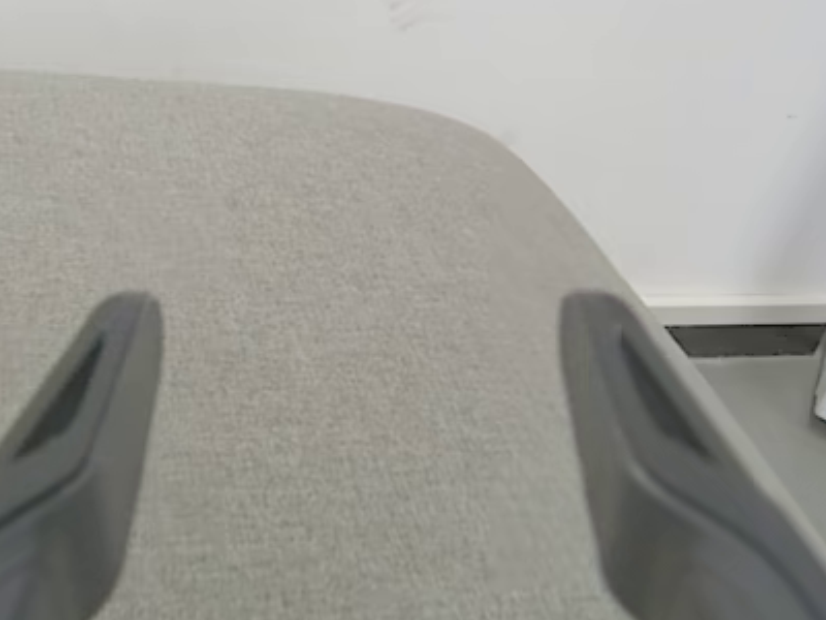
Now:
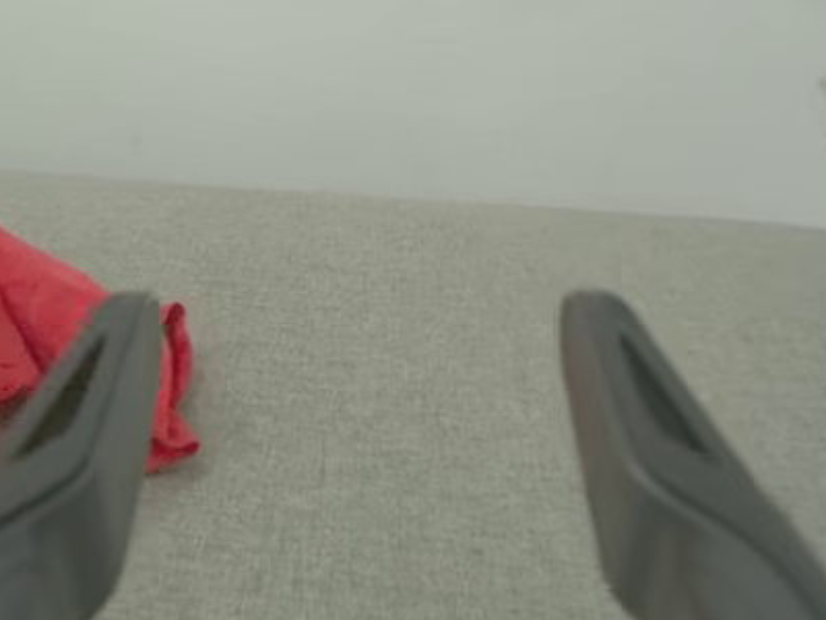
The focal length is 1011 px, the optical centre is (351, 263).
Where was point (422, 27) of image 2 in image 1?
out of view
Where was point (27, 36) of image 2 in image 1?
out of view
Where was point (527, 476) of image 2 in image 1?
out of view
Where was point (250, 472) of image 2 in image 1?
out of view
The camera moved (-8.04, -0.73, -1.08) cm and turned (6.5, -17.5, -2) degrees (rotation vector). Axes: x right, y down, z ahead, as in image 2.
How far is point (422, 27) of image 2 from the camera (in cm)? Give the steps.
In image 1: out of view, so can't triangulate
Estimated depth: about 66.0 cm
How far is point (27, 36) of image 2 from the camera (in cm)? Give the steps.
In image 1: out of view, so can't triangulate
Estimated depth: about 67.3 cm
